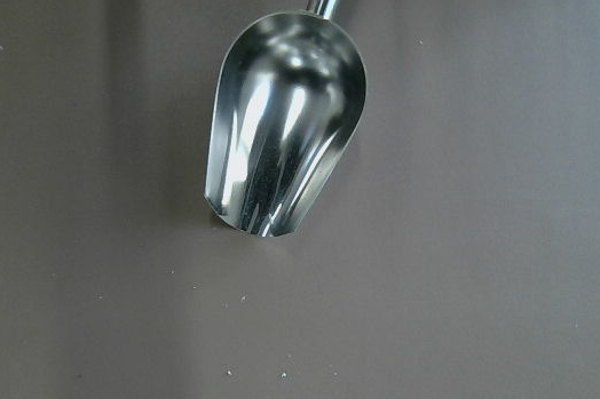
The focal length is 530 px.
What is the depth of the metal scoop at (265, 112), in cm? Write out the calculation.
True size ≈ 9.4 cm
Edge pixels: (214, 106), (356, 125)
Size in the image = √((356 − 214)² + (125 − 106)²) = 143 px
Depth = focal length × true size / size in the image = 530 × 9.4 / 143 = 34.8 cm
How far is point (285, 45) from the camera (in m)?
0.347
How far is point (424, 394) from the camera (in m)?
0.391
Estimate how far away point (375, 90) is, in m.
0.386
